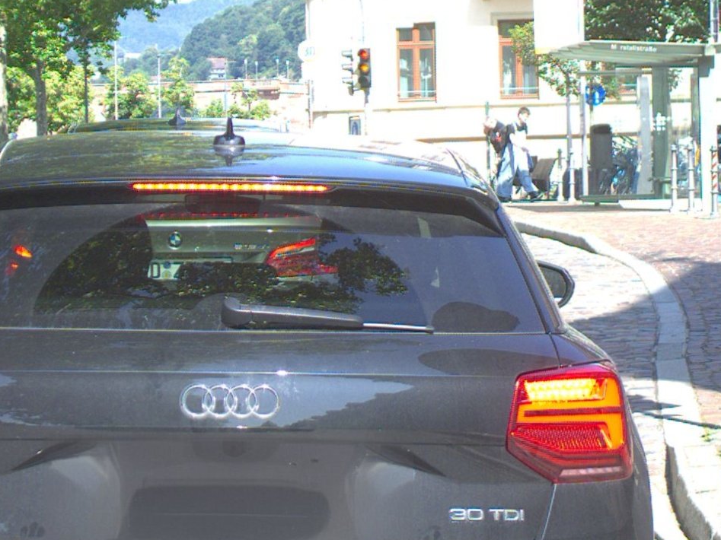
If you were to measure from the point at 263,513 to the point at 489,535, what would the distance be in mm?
433

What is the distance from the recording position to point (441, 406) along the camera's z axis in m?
4.90

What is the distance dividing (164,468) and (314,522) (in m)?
0.39

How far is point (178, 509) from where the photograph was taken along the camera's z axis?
5106 millimetres

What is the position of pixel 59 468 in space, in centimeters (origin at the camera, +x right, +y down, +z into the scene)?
(-58, 38, 501)

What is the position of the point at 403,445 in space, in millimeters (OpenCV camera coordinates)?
(79, 323, 4858)

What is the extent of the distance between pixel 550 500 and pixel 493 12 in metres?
64.1

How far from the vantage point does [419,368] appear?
16.3 feet

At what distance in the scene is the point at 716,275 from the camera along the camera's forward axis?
23.2 m

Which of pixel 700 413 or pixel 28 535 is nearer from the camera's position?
pixel 28 535

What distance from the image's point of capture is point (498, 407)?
495 centimetres

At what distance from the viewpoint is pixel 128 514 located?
4.93m

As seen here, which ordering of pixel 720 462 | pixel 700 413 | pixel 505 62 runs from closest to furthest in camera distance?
pixel 720 462
pixel 700 413
pixel 505 62

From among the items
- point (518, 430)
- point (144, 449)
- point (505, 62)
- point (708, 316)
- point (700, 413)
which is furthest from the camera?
point (505, 62)

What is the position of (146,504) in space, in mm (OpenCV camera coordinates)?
(-408, 444, 4972)

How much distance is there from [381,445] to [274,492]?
0.24 metres

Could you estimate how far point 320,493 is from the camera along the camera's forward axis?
195 inches

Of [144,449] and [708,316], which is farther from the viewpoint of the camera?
[708,316]

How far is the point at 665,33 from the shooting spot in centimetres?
4346

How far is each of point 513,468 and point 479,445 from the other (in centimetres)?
12

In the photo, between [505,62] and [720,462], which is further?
[505,62]

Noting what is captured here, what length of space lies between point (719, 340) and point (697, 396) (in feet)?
11.1

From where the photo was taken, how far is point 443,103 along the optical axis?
68.9m
